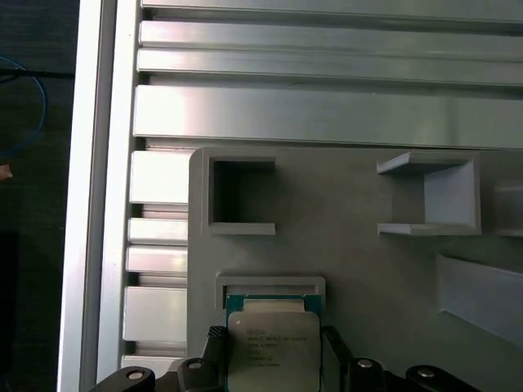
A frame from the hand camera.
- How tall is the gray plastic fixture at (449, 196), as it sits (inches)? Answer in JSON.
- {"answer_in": 1.8}
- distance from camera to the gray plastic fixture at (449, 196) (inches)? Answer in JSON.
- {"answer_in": 6.3}
